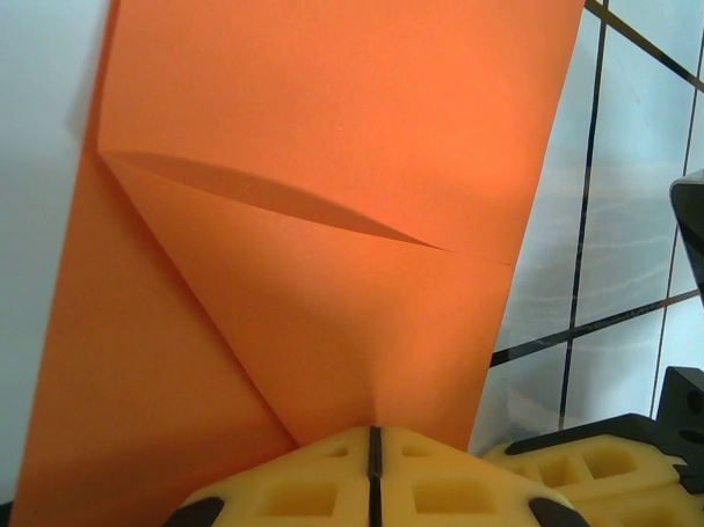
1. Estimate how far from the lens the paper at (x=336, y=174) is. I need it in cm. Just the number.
8.1
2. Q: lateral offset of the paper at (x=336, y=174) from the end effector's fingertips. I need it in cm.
left by 0.7
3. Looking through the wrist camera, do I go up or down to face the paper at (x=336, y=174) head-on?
up
